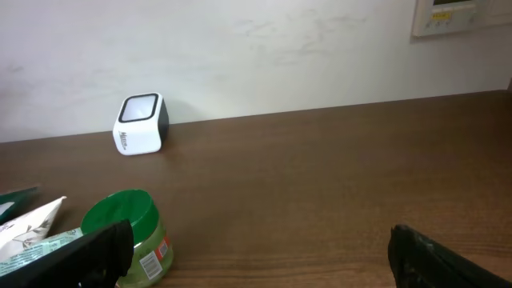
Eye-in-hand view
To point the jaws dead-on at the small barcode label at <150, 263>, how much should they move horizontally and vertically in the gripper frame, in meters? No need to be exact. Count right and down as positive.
(-0.10, 0.14)
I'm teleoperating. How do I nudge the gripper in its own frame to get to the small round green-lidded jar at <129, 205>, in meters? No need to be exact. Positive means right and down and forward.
(-0.12, 0.09, 0.13)
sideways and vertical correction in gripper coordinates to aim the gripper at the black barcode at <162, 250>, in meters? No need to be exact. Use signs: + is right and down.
(-0.09, 0.13)
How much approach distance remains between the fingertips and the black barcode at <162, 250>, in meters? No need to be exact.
0.12
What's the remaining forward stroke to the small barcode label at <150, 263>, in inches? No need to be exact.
4
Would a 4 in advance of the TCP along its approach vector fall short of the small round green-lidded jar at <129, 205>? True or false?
true
